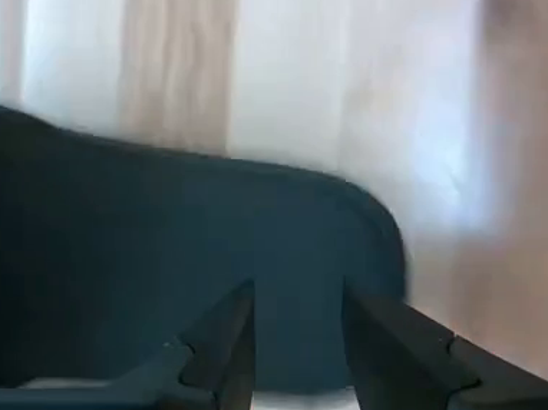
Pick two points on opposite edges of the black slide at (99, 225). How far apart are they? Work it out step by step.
Actual span ≈ 8.1 cm
Endpoints: (96, 377), (101, 139)
Span in the image = sqrt((101 - 96)^2 + (377 - 139)^2) = 238 px
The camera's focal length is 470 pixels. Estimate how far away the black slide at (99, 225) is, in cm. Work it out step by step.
Distance from the camera = focal length * actual span / span in the image = 470 * 8.1 / 238 = 16.0 cm
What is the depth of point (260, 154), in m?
0.174
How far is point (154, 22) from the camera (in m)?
0.180
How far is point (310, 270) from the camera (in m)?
0.147
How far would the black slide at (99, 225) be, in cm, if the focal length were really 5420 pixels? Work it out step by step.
Distance from the camera = focal length * actual span / span in the image = 5420 * 8.1 / 238 = 184.5 cm
